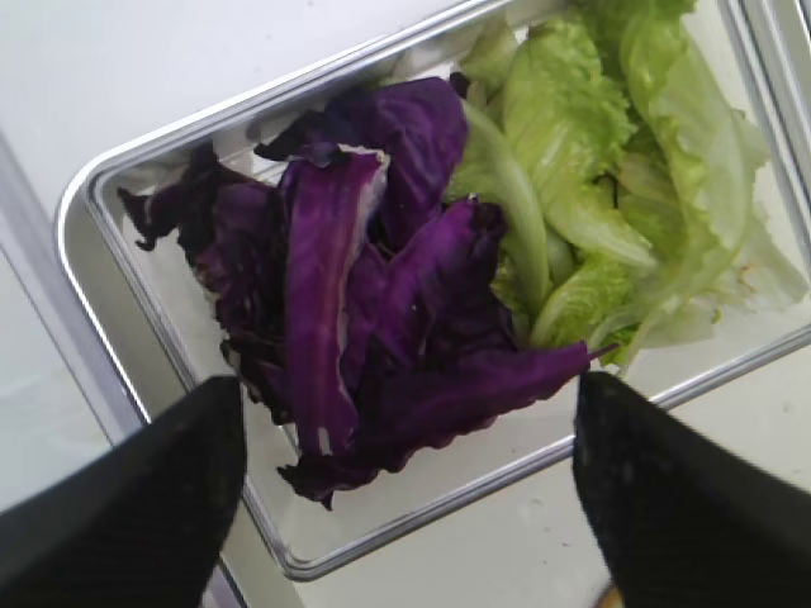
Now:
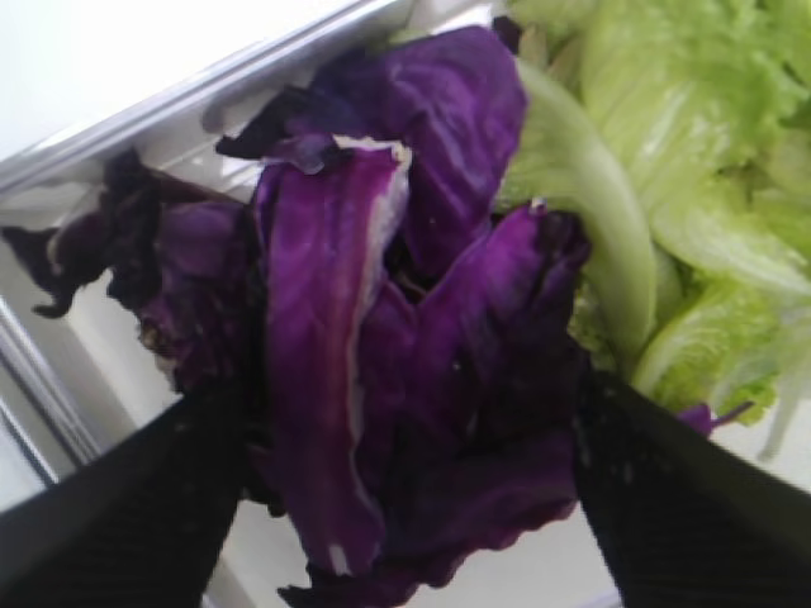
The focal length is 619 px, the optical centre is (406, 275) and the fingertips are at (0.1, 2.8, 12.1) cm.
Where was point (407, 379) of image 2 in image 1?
[379, 313]
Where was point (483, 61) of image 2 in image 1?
[440, 100]
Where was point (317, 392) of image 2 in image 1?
[317, 312]
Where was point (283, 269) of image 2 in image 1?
[299, 229]
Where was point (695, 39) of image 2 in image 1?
[568, 92]
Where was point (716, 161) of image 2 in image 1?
[585, 171]
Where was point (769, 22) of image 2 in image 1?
[609, 83]
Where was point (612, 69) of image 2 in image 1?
[520, 109]
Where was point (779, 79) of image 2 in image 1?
[619, 119]
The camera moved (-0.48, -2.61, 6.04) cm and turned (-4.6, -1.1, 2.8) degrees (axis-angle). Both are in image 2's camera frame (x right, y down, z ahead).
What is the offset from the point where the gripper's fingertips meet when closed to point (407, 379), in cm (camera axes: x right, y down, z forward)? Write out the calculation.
Match in image 1: (379, 313)
Lens distortion: small
Corrected for the turn = (379, 313) rotated by (4.6, 1.1, -2.8) degrees = (392, 264)
Shift in y = 264 − 379 = -115 px
Pixels from centre = 264 − 275 = -11 px
Depth = (focal length × move down − pixels from centre × move ahead) / shift = (619 × (-2.61) − (-11) × 6.04) / (-115) = (-1615.59 − (-66.44)) / (-115) = -1549.15 / (-115) = 13.5 cm
Right of the camera = (x − centre x) × depth / focal length = (407 − 406) × 13.5 / 619 = 0.0 cm
Down from the camera = (y − centre y) × depth / focal length = (379 − 275) × 13.5 / 619 = 2.3 cm
From the fingertips = (right, down, depth) − fingertips = (0.0, 2.3, 13.5) − (0.1, 2.8, 12.1) = (-0.1, -0.5, 1.4) cm
Between the fingers? maybe
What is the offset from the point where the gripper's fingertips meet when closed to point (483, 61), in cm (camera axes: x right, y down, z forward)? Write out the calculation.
Match in image 1: (440, 100)
Lens distortion: small
Corrected for the turn = (440, 100) rotated by (4.6, 1.1, -2.8) degrees = (443, 43)
Shift in x = 443 − 483 = -40 px
Pixels from centre = 443 − 406 = 37 px
Depth = (focal length × move right − pixels from centre × move ahead) / shift = (619 × (-0.48) − 37 × 6.04) / (-40) = (-297.12 − 223.48) / (-40) = -520.6 / (-40) = 13.0 cm
Right of the camera = (x − centre x) × depth / focal length = (483 − 406) × 13.0 / 619 = 1.6 cm
Down from the camera = (y − centre y) × depth / focal length = (61 − 275) × 13.0 / 619 = -4.5 cm
From the fingertips = (right, down, depth) − fingertips = (1.6, -4.5, 13.0) − (0.1, 2.8, 12.1) = (1.5, -7.3, 0.9) cm
Between the fingers? no
